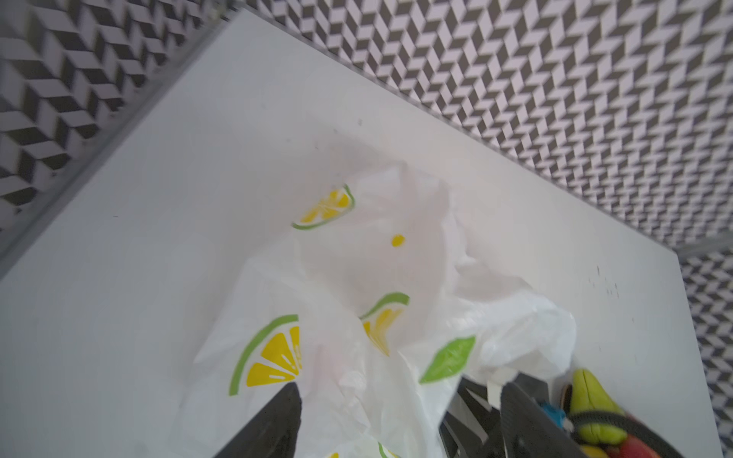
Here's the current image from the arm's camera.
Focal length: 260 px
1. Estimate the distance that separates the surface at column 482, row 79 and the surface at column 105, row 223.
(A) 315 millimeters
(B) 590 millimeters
B
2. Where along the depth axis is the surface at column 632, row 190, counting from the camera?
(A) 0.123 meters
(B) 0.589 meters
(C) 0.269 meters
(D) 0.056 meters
B
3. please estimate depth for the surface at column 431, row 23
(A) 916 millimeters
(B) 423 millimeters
B
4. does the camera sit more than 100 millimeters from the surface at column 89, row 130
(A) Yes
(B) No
A
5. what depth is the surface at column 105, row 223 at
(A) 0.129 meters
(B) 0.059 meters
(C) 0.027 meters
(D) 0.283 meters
D
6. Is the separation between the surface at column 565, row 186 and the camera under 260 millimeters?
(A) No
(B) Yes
A
